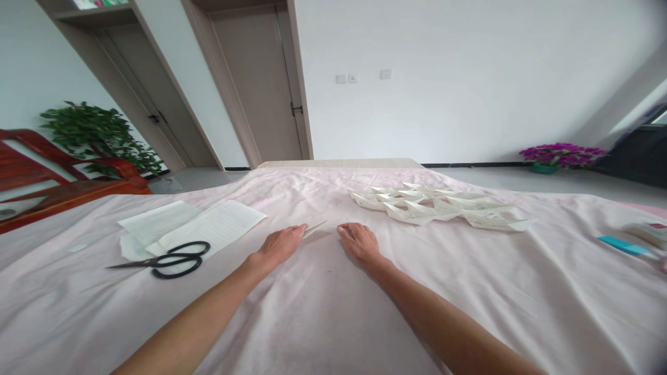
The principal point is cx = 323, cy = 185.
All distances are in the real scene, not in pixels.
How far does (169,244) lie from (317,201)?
0.460 meters

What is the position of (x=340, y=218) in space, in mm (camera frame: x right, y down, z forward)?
(56, 140, 524)

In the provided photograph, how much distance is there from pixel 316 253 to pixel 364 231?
0.137m

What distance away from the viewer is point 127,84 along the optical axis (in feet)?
5.851

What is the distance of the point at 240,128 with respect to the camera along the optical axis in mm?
1903

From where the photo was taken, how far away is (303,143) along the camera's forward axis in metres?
2.157

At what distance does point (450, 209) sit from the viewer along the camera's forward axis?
0.481 meters

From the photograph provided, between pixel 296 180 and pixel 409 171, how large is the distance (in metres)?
0.593

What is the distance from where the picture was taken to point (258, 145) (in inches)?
87.48

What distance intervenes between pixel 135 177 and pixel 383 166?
2.256 m

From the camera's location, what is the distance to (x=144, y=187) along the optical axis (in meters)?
1.679

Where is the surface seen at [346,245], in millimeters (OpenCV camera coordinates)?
(56, 182, 372)

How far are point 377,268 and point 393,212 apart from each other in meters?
0.233

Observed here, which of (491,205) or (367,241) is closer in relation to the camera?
(367,241)

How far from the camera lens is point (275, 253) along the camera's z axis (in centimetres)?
32.9

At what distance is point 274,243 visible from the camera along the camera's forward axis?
13.73 inches

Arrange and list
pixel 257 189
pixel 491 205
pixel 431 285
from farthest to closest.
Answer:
pixel 257 189
pixel 491 205
pixel 431 285

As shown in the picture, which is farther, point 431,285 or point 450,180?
point 450,180

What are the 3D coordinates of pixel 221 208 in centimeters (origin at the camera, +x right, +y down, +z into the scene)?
(-35.4, 10.9, 56.8)

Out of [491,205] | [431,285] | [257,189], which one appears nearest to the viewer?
[431,285]

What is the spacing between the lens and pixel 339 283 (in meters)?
0.324

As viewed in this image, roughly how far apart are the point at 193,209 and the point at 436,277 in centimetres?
78.2

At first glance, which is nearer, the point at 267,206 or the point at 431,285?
the point at 431,285
